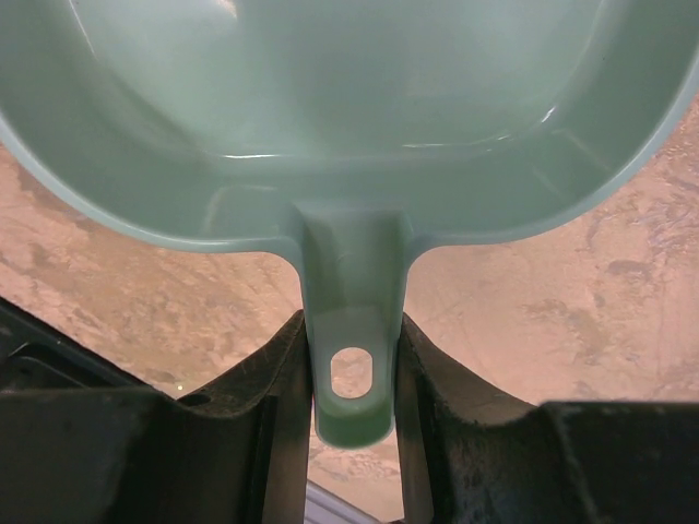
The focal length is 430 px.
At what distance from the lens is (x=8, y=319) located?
22.8 centimetres

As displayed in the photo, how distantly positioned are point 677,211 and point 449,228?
0.467 feet

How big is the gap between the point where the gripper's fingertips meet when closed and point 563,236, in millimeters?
111

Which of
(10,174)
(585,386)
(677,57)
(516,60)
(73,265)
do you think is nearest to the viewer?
(677,57)

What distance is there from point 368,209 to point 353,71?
38 mm

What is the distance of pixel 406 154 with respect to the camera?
0.124 metres

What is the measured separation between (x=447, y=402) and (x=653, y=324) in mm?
216

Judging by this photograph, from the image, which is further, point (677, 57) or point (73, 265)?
point (73, 265)

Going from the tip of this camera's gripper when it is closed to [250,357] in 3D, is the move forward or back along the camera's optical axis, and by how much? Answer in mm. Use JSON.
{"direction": "back", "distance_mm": 48}

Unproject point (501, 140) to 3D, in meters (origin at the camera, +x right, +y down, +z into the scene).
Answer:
(0.041, -0.037, 0.122)

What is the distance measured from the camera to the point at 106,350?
250mm

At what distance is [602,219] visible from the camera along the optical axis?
0.190 meters

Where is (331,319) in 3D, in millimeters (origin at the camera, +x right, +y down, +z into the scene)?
(-7, 14, 118)

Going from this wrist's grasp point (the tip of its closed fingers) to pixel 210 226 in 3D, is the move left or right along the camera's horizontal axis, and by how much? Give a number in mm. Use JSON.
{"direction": "left", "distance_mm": 35}

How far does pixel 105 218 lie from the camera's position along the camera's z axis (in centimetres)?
9.9

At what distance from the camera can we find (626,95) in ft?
0.337

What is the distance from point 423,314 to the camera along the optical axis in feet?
0.751

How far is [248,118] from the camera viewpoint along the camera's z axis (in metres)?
0.120

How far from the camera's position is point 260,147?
0.124 m

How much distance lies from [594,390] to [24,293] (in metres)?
0.335

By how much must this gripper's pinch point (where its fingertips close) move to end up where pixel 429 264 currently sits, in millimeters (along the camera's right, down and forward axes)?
(36, -20, 57)

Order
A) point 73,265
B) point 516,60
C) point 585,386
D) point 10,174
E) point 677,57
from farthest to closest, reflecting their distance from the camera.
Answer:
point 585,386, point 73,265, point 10,174, point 516,60, point 677,57

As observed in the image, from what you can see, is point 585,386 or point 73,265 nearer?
point 73,265

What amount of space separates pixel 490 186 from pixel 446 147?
0.018 meters

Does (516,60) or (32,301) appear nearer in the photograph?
(516,60)

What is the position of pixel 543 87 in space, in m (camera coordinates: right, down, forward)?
(0.050, -0.049, 0.116)

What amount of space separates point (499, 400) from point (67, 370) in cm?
26.7
